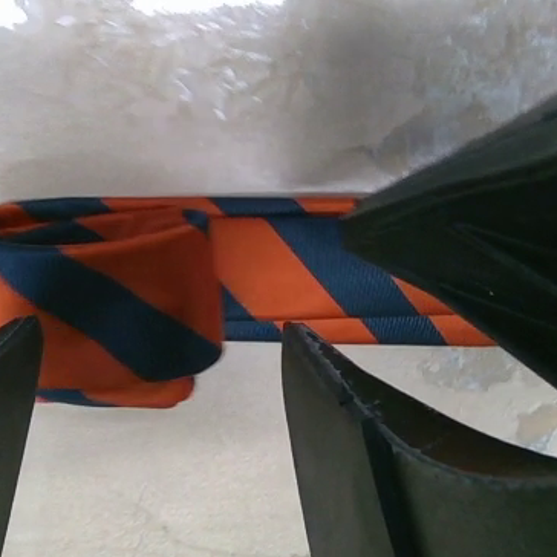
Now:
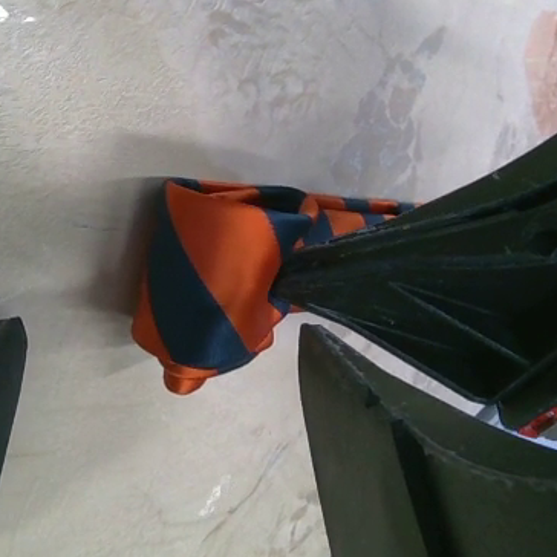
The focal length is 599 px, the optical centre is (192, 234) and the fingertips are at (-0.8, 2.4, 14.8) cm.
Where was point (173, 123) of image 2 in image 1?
[54, 144]
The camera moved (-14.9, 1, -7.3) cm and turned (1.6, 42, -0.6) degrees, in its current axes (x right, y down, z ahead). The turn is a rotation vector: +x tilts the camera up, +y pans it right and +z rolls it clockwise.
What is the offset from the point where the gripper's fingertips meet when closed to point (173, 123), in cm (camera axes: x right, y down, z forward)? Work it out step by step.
Match in image 1: (54, 144)
Lens distortion: small
With the camera's turn undone = (54, 144) rotated by (-1.6, -42, 0.6) degrees = (-657, 100)
Parallax in x = -657 - 173 = -830 px
Pixels from centre = -657 - 192 = -849 px
Depth = (focal length · move right - pixels from centre · move ahead) / parallax = (599 · (-14.9) - (-849) · (-7.3)) / (-830) = (-8925.1 - 6197.7) / (-830) = -15122.8 / (-830) = 18.2 cm
Right of the camera = (x - centre x) · depth / focal length = (173 - 192) · 18.2 / 599 = -0.6 cm
Down from the camera = (y - centre y) · depth / focal length = (123 - 234) · 18.2 / 599 = -3.4 cm
From the fingertips = (right, down, depth) - fingertips = (-0.6, -3.4, 18.2) - (-0.8, 2.4, 14.8) = (0.2, -5.8, 3.4) cm
Between the fingers? no
